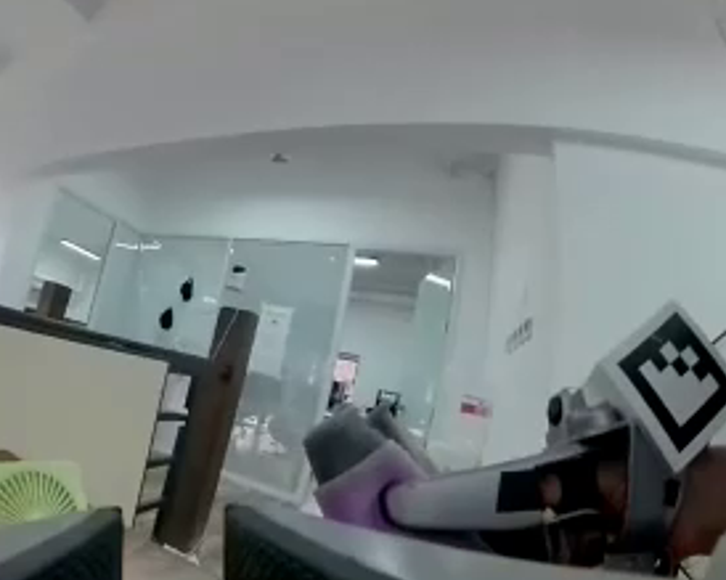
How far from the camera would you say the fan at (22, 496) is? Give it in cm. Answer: 23.3 cm.
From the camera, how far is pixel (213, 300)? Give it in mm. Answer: 3996 mm.
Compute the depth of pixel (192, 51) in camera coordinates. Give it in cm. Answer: 225.0 cm.
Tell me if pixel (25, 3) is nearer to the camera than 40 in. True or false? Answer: False.
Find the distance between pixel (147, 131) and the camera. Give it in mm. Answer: 2118 mm.
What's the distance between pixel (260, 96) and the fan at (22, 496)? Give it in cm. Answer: 219.9 cm.
